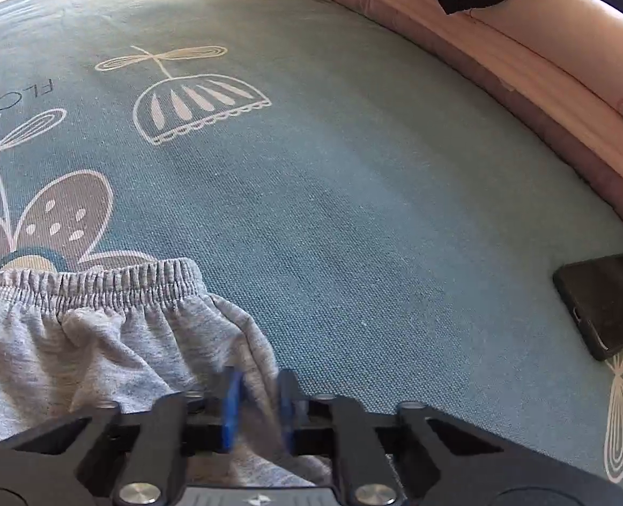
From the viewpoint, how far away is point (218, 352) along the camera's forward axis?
128mm

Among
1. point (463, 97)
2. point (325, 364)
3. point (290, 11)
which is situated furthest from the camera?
point (290, 11)

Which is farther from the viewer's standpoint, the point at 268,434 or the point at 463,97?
the point at 463,97

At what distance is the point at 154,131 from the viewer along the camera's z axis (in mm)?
243

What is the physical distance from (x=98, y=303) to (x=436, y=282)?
168 millimetres

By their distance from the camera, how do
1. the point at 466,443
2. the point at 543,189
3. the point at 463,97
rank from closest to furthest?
the point at 466,443 → the point at 543,189 → the point at 463,97

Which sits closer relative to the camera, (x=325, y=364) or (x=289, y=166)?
(x=325, y=364)

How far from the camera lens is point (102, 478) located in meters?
0.065

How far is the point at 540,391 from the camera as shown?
184 millimetres

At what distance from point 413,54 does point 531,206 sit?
25.4 cm

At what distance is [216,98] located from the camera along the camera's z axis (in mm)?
278

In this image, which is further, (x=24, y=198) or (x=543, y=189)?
(x=543, y=189)

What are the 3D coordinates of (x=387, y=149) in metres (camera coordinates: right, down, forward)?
(0.057, -0.075, 0.282)

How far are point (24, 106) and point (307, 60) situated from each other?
256 millimetres

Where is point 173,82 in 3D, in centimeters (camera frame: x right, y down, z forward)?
(-10.6, -13.9, 28.6)

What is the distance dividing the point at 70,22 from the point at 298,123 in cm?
35.2

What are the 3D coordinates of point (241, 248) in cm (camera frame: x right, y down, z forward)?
(-3.5, -0.2, 19.8)

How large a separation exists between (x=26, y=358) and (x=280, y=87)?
0.273 m

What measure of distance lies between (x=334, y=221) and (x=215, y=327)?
0.363 ft

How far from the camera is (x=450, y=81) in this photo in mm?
406

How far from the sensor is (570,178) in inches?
13.54

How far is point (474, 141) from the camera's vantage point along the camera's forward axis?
32.7 cm

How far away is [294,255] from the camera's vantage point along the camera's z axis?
7.96 inches
